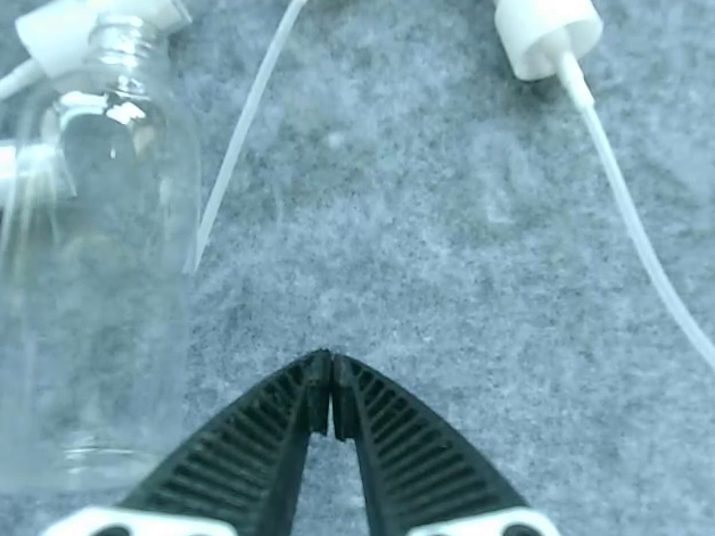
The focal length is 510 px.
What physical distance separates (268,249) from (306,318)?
21mm

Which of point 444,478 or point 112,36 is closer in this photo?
point 444,478

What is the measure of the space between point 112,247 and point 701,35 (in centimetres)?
16.9

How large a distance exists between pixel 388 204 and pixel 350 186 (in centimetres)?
1.2

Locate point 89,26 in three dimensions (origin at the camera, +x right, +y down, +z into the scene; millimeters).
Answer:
(-69, -62, 134)

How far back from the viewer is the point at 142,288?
0.138 meters

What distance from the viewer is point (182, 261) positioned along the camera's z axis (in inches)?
5.51

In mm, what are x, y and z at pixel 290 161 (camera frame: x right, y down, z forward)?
(-18, -30, 143)

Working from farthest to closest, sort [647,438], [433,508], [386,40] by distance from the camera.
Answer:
[386,40] > [647,438] > [433,508]

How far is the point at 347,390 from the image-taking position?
0.110 metres

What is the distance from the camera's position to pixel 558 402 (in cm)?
12.8

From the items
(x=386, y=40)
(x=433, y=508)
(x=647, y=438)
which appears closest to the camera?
(x=433, y=508)

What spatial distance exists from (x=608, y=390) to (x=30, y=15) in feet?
0.586

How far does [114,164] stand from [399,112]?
7.6 cm

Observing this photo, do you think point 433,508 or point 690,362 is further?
point 690,362

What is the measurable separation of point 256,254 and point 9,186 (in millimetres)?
64

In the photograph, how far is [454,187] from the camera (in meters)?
0.138

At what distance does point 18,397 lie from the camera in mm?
129

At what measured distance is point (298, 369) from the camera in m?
0.117

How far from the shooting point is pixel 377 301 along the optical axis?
5.32 inches

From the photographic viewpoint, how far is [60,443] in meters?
0.129

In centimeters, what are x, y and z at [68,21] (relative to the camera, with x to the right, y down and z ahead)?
(-7.5, -6.4, 13.5)
